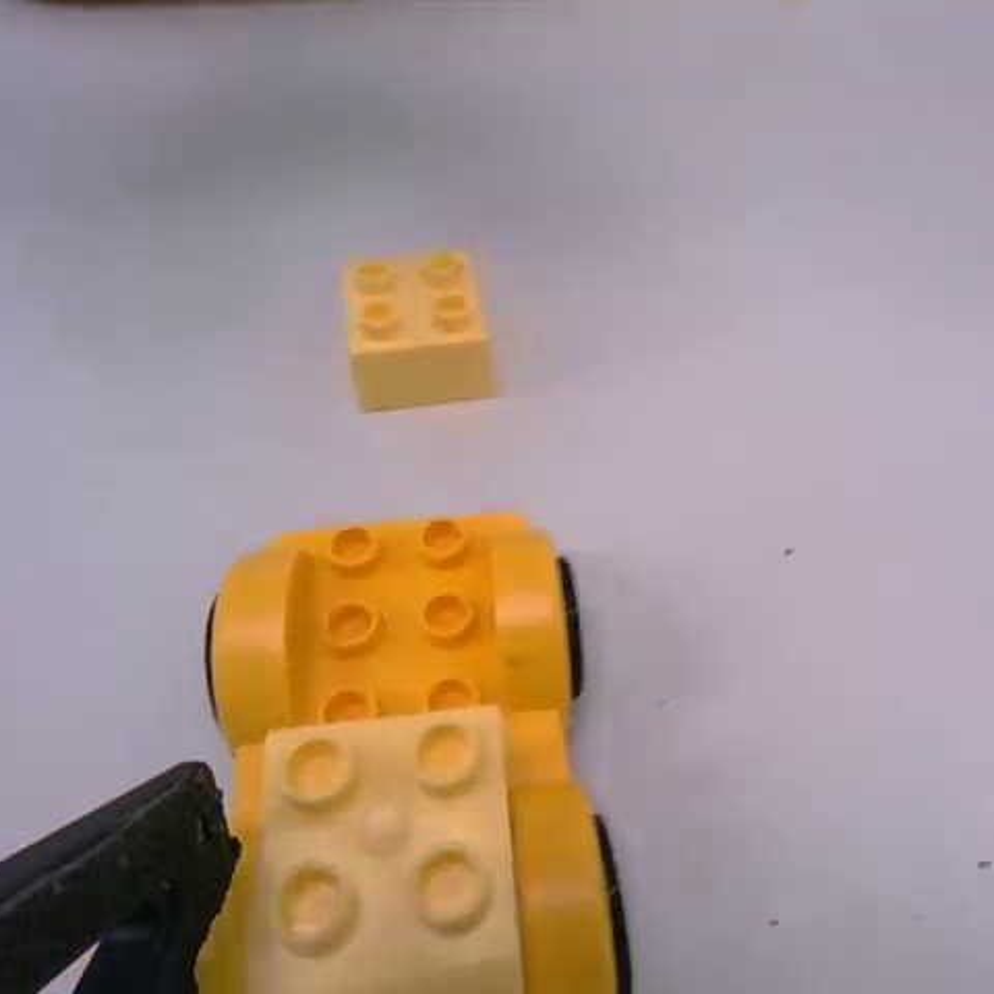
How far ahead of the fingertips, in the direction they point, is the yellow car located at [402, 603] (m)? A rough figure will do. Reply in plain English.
About 0.05 m, forward only.
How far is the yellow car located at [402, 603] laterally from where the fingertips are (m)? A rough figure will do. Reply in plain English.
Around 0.04 m left.
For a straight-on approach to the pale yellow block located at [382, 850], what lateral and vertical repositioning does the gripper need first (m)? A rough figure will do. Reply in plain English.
Approximately 0.03 m left and 0.01 m down.
